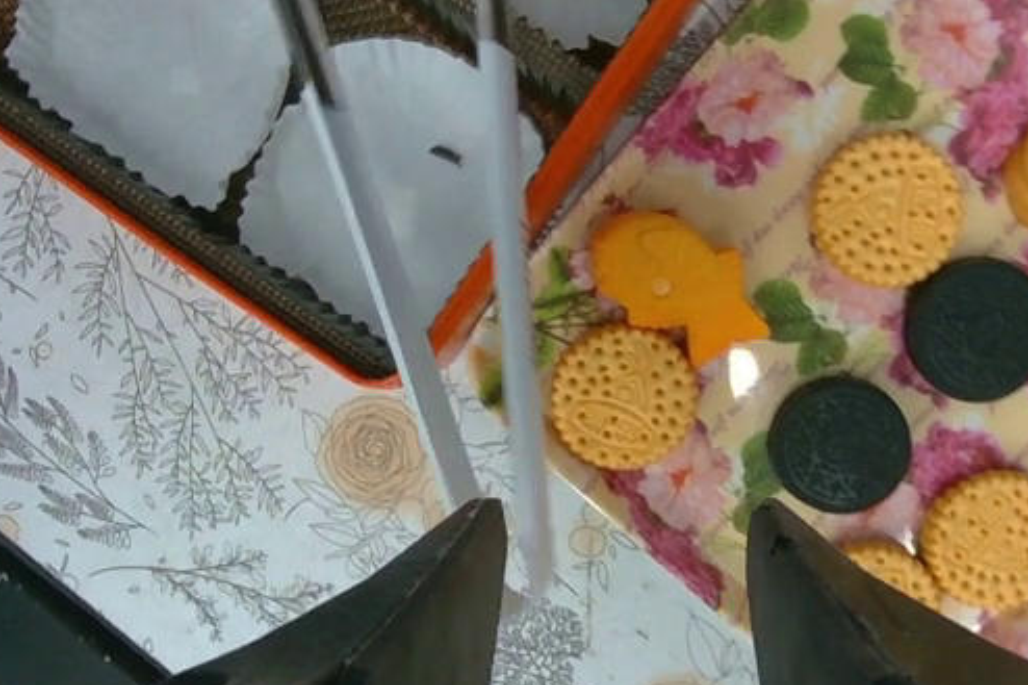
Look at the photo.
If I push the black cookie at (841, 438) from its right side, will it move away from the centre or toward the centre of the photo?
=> Toward the centre
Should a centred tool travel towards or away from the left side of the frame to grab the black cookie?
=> Away from
